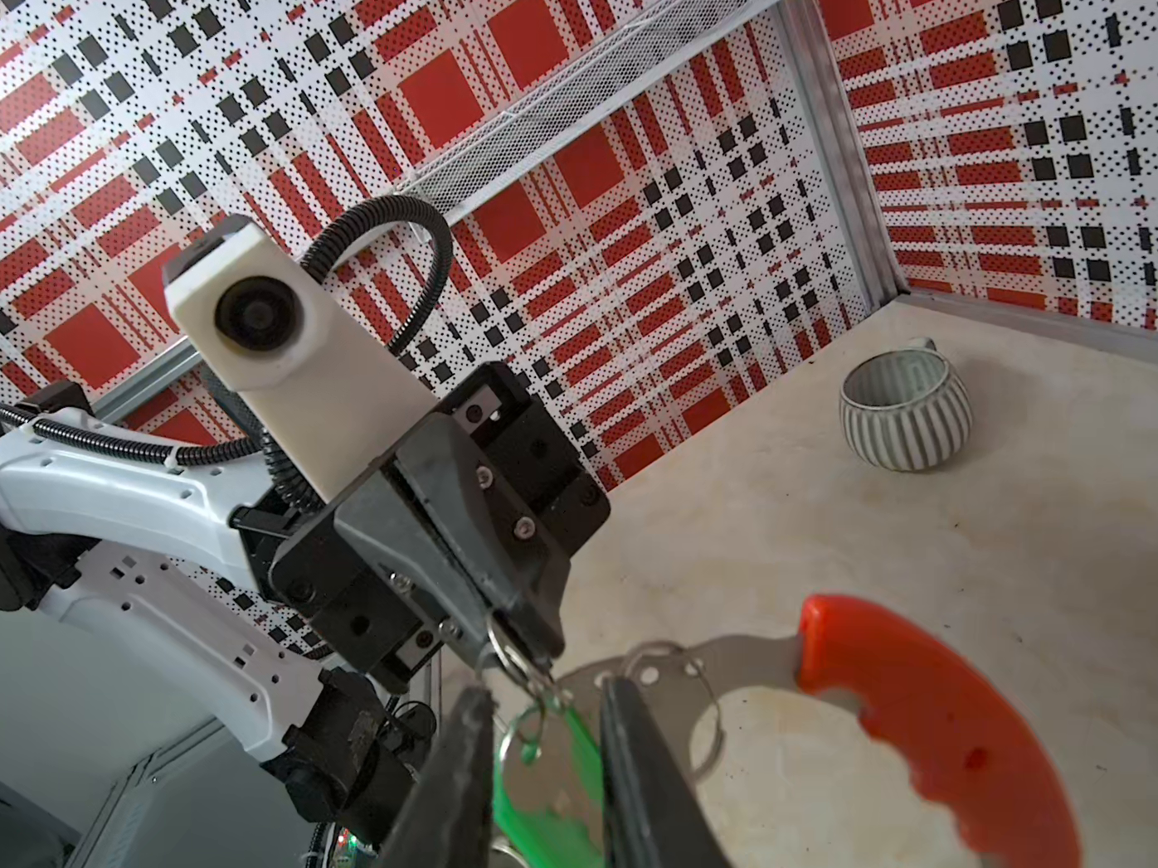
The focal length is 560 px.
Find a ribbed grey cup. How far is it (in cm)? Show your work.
Pixel: (904, 423)
Endpoints: (883, 352), (926, 471)
Size in pixels = √((926 - 883)² + (471 - 352)²) = 127 px
Real size ≈ 11.0 cm
Distance from the camera = focal length · real size / size in pixels = 560 · 11.0 / 127 = 48.5 cm
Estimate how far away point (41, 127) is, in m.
0.563
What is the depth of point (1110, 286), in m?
0.531
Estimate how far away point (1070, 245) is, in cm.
54.1
